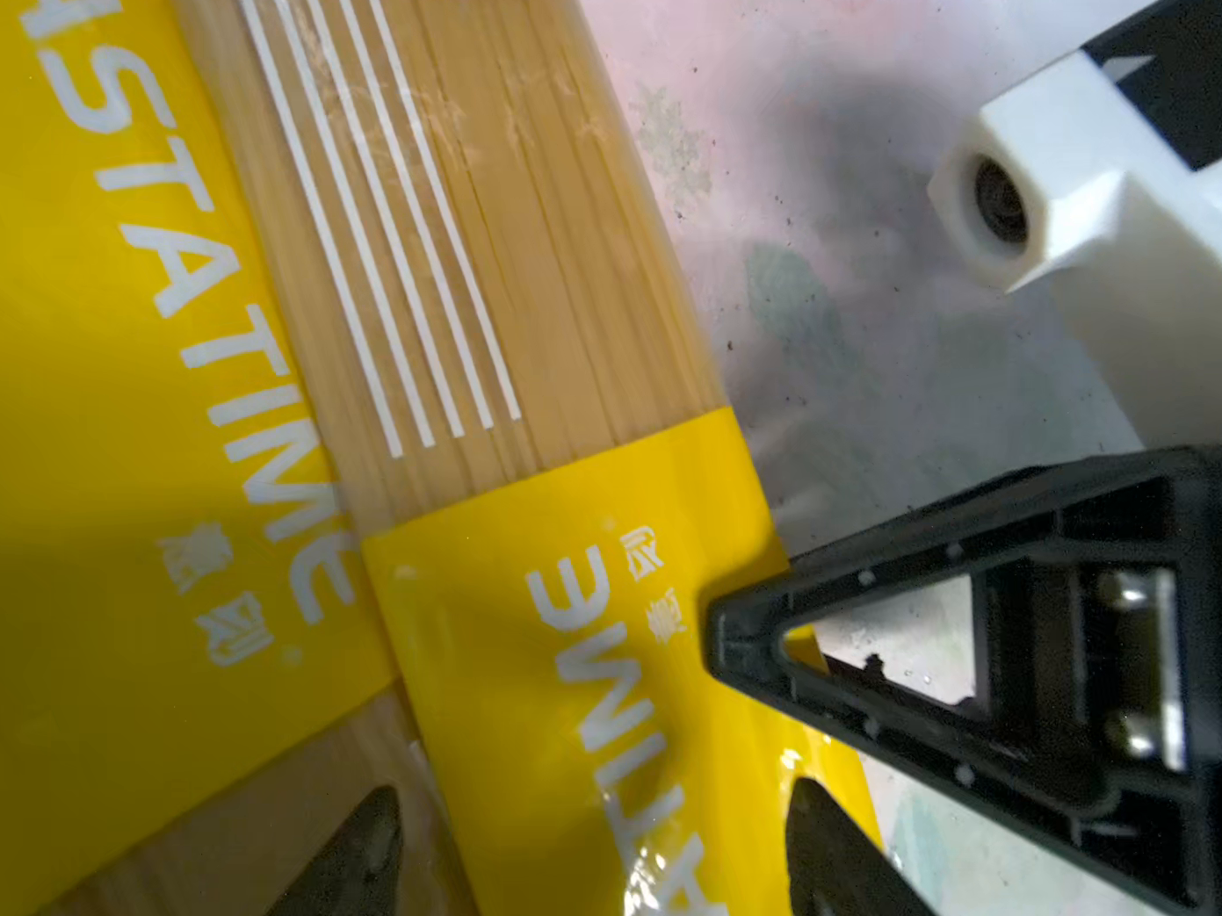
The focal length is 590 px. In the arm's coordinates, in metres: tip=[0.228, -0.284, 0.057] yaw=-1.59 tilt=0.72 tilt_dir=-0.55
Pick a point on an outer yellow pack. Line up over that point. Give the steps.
Outer yellow pack: pixel (482, 255)
Going straight down, the gripper lands at: (555, 780)
Error right in the picture ≈ -0.014 m
Error up in the picture ≈ 0.092 m
Picture right, in the arm's axes = (cos(yaw), sin(yaw)) = (cos(-1.59), sin(-1.59)) = (-0.019, -1.000)
Picture up, in the arm's axes = (-sin(yaw), cos(yaw)) = (1.000, -0.019)
Move = error right × picture right + error up × picture up = -0.014 × (-0.019, -1.000) + 0.092 × (1.000, -0.019) = (0.092, 0.012) m
Goal = tip + move = (0.228, -0.284) + (0.092, 0.012) = (0.320, -0.272) m
Distance to move = √(0.092² + 0.012²) = 0.093 m
Already lined up (within 0.02 m)? 0.093 ≥ 0.02, so no
